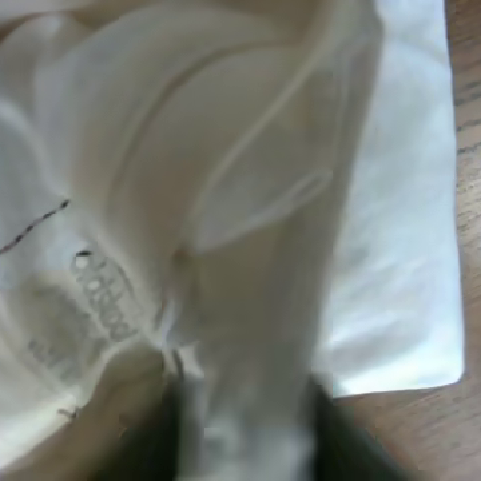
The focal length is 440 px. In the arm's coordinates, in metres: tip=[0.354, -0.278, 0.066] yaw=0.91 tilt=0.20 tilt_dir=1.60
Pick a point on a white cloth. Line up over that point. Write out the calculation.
White cloth: at (169, 112)
Going straight down, the gripper lands at: (218, 272)
Gap right in the image ≈ -0.016 m
Gap up in the image ≈ 0.056 m
Image right, in the arm's axes = (cos(yaw), sin(yaw)) = (cos(0.91), sin(0.91)) = (0.614, 0.790)
Image up, in the arm's axes = (-sin(yaw), cos(yaw)) = (-0.790, 0.614)
Move = gap right · image right + gap up · image up = -0.016 · (0.614, 0.790) + 0.056 · (-0.790, 0.614) = (-0.054, 0.022) m
Target = tip + move = (0.354, -0.278) + (-0.054, 0.022) = (0.300, -0.256) m
Length of the move = √((-0.054)² + 0.022²) = 0.058 m
Already lined up (within 0.02 m)? 0.058 ≥ 0.02, so no
